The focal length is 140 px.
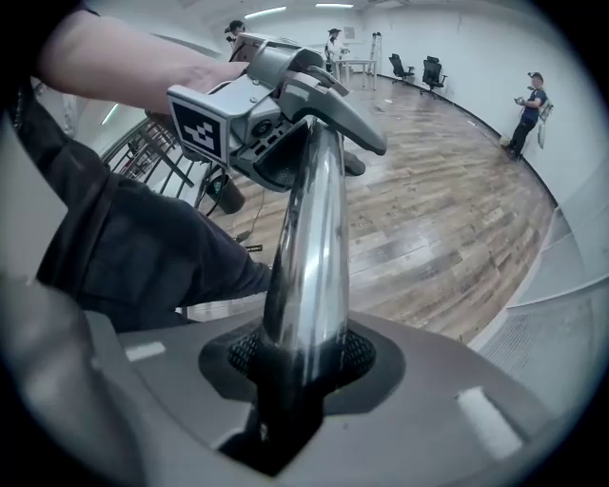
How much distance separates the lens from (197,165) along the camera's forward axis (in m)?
1.58

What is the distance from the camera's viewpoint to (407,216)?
0.86 meters

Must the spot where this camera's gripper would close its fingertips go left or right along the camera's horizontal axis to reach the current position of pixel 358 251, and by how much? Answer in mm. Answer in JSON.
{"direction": "right", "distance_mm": 332}

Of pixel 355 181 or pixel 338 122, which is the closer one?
pixel 338 122

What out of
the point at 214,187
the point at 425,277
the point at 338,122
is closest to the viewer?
the point at 338,122

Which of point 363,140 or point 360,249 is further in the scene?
point 360,249

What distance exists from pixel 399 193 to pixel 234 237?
1294 millimetres

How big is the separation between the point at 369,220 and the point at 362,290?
456 mm

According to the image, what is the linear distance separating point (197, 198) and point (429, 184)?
86.62 inches

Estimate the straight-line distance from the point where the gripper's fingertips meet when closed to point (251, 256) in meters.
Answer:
0.90

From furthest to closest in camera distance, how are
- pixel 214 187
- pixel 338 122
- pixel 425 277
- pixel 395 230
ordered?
pixel 214 187 → pixel 395 230 → pixel 425 277 → pixel 338 122

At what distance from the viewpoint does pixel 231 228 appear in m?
1.08

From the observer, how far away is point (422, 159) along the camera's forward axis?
107.5 cm

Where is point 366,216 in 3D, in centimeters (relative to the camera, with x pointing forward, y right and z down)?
(91.7, 42.4, -14.9)

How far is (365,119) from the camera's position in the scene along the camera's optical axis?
0.363 ft

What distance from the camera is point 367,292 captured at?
719 millimetres

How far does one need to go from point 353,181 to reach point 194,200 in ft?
5.08

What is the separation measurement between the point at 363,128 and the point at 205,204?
1595 mm

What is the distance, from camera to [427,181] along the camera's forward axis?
95.7cm

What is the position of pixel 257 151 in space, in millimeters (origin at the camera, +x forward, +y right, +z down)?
(117, -42, -80)

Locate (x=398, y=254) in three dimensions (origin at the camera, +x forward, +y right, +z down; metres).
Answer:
(0.771, 0.566, 0.095)

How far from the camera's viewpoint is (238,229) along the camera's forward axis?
1.06 metres

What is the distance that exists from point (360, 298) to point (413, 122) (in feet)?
8.04

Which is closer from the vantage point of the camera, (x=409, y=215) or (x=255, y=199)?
(x=409, y=215)

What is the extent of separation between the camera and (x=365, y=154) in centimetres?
119.7

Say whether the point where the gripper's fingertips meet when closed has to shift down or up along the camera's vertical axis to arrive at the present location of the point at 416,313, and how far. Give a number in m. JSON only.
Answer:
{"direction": "down", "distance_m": 0.351}

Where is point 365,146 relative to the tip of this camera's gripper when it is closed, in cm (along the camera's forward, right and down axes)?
(2.3, 7.2, -15.1)
